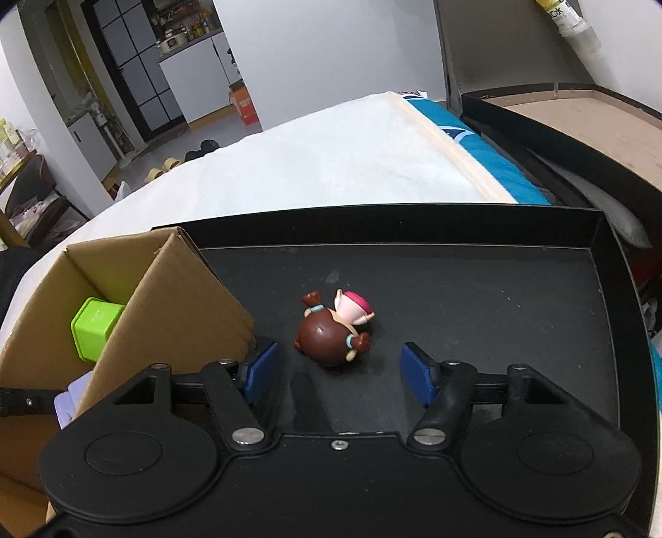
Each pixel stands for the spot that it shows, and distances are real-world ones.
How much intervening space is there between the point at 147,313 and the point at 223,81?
8.742 feet

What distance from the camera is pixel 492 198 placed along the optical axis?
0.731 feet

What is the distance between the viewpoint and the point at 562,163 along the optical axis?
0.26 meters

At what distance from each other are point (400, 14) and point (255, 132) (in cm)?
114.0

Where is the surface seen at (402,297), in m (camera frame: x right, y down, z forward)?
(0.039, 0.015, 0.190)

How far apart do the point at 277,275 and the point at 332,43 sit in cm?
131.4

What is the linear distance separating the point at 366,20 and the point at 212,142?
3.875 feet

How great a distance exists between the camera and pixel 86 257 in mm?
169

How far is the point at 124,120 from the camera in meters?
2.35

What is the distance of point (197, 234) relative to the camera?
0.911 feet

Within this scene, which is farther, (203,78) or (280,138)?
(203,78)

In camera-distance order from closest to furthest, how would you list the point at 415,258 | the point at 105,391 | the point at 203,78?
the point at 105,391 → the point at 415,258 → the point at 203,78

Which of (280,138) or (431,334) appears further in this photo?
(280,138)

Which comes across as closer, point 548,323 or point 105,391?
point 105,391

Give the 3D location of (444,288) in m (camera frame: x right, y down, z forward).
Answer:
(0.065, 0.010, 0.185)

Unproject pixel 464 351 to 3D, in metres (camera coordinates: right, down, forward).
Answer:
(0.068, 0.043, 0.156)

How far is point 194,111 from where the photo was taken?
218.6 centimetres

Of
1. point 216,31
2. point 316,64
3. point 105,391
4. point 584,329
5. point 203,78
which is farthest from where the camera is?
point 203,78

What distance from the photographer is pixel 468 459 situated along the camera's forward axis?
0.153 feet

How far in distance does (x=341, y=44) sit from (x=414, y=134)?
1149 mm

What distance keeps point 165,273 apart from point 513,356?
0.18m

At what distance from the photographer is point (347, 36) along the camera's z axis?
1.06 m

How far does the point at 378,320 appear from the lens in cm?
18.4
